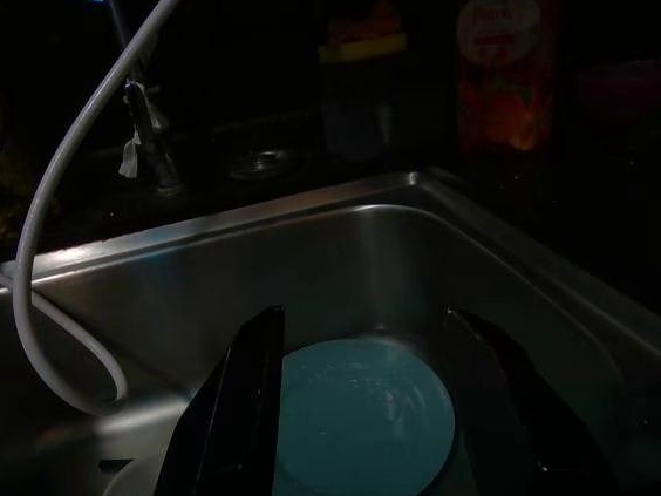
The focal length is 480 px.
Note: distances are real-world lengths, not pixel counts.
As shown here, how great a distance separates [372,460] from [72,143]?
360mm

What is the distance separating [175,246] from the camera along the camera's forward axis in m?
0.465

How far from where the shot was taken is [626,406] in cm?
23.6

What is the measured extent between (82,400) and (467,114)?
1.379 ft

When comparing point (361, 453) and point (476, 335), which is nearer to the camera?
point (476, 335)

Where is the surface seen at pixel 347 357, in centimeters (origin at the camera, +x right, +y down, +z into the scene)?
(1.9, 11.9, 52.3)

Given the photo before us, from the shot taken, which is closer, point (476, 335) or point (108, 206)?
point (476, 335)

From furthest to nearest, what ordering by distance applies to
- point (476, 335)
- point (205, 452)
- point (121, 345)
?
1. point (121, 345)
2. point (476, 335)
3. point (205, 452)

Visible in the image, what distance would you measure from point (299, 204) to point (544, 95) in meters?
0.251

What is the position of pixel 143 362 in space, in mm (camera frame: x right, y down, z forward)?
(-193, 119, 490)

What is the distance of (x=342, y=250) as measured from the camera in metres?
0.503

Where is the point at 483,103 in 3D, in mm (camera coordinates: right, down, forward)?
(146, -138, 456)

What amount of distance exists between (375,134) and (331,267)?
0.149 m

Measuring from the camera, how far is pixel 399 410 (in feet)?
1.520

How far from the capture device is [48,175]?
345 mm

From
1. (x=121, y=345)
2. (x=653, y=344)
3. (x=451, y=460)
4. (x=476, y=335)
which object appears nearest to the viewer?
(x=476, y=335)

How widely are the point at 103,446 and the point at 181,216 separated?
0.807 ft

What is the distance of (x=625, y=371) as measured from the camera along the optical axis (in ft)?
0.793

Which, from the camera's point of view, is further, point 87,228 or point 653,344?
point 87,228

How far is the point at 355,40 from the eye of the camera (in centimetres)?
47.1

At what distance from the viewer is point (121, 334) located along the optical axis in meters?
0.474

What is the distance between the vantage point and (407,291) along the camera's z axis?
0.503 metres

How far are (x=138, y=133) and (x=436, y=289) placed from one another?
318 mm
